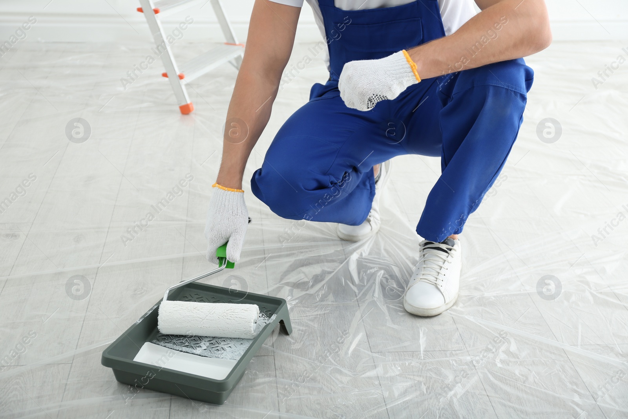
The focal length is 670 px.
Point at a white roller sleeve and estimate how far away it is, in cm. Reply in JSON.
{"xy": [207, 318], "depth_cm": 135.5}
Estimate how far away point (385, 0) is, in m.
1.493
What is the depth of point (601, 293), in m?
1.570
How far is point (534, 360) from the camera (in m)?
1.405
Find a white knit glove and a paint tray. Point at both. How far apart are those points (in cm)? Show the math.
White knit glove: pixel (376, 79), depth ≈ 131.2 cm
Paint tray: pixel (180, 378), depth ≈ 125.7 cm
Offset across the image ≈ 67.9 cm
Depth offset = 131.2 − 125.7 = 5.5 cm
Distance = √(offset across the image² + depth offset²) = √(67.9² + 5.5²) = 68.1 cm
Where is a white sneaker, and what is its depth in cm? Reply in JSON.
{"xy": [372, 214], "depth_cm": 178.8}
